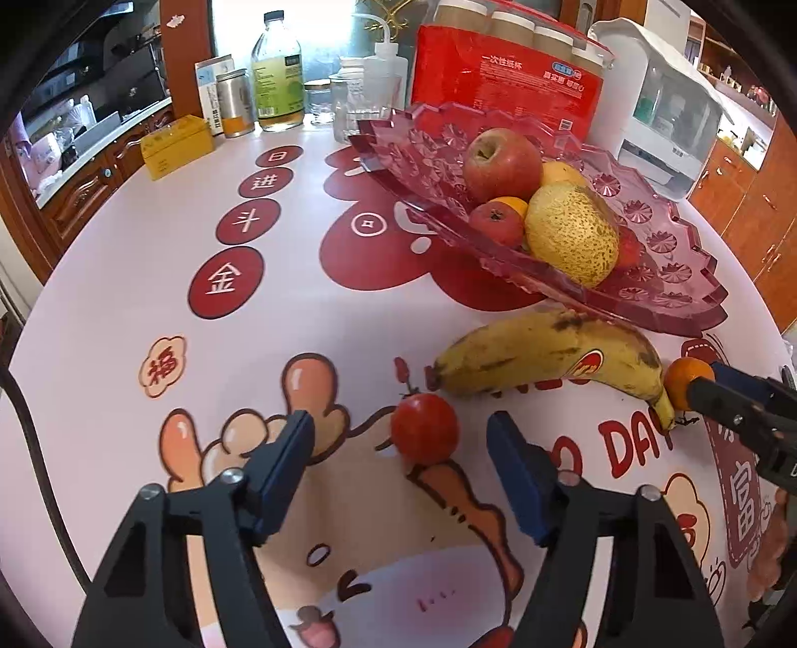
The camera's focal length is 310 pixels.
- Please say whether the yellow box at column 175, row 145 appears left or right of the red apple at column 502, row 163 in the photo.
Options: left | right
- left
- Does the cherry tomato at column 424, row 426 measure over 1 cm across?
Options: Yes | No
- Yes
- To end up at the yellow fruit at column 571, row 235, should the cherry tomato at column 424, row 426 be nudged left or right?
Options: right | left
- right
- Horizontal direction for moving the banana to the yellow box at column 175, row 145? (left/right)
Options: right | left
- left
